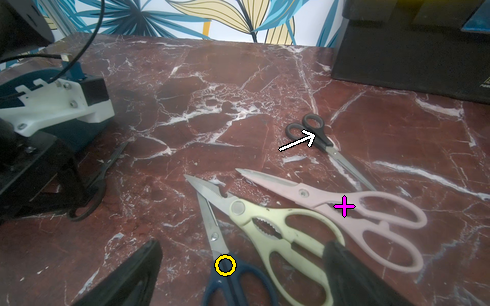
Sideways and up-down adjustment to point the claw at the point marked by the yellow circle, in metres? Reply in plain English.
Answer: Shift 0.016 meters to the left and 0.082 meters down.
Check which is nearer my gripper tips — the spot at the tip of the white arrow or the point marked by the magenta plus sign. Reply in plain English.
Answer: That's the point marked by the magenta plus sign.
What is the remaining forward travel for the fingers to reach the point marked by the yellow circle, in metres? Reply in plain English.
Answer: That'd be 0.042 meters.
